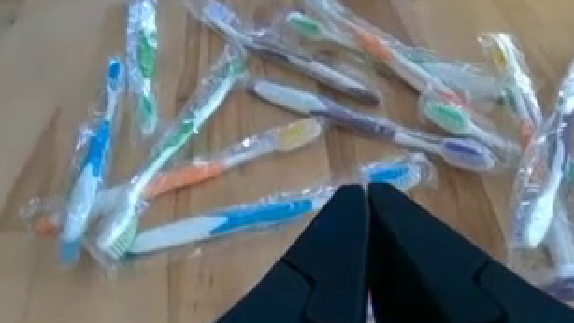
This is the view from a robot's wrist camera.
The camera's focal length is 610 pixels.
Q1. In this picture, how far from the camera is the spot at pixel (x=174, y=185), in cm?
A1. 38.0

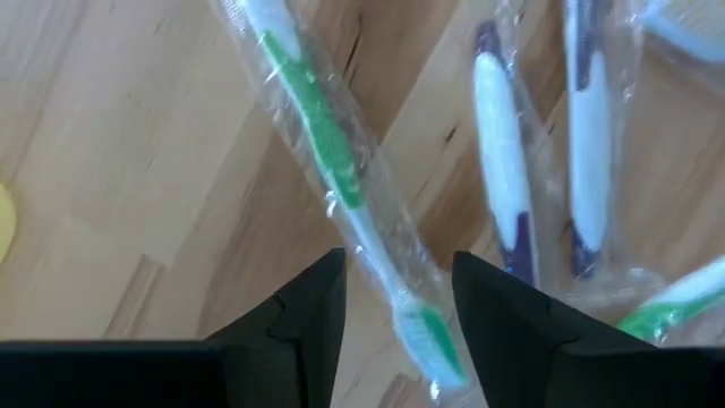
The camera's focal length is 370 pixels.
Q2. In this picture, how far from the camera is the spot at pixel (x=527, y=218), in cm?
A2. 11.3

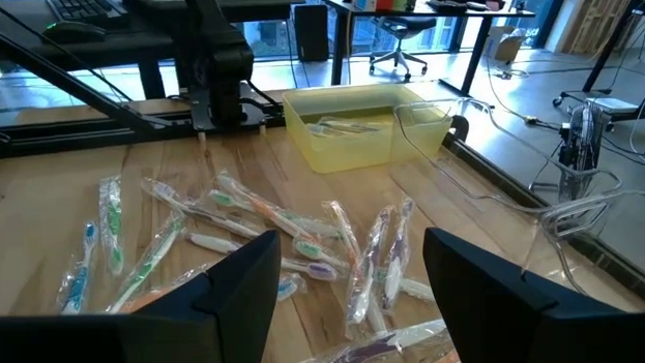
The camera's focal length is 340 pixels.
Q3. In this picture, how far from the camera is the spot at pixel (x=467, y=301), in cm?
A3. 7.9

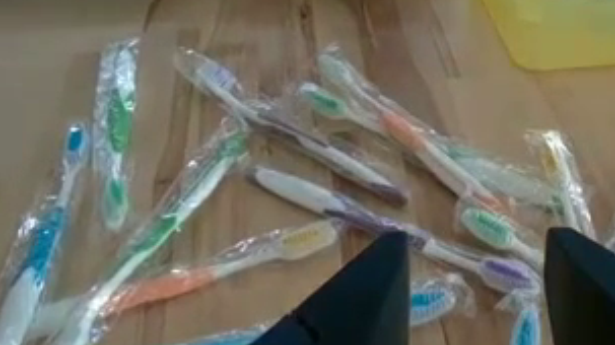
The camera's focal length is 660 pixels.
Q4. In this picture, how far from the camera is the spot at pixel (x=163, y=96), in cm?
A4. 46.1

